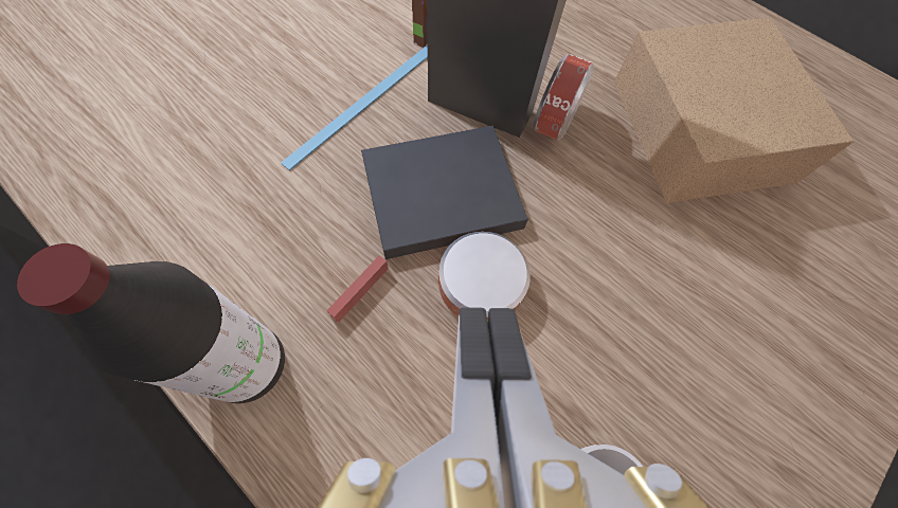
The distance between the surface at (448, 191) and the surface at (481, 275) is 103 mm.
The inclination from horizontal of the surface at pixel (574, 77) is 15°.
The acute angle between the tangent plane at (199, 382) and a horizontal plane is 90°.
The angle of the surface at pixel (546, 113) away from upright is 17°.
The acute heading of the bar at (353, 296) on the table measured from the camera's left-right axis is 52°.
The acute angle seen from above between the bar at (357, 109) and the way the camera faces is 36°.
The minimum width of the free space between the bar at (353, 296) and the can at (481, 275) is 51 mm.
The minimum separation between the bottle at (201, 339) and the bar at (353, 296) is 50 mm.
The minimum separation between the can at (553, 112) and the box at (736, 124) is 55 mm.
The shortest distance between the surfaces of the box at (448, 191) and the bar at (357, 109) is 51 mm.
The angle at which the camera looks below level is 66°.
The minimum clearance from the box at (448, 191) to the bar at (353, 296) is 5 mm.
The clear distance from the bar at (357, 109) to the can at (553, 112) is 156 mm.
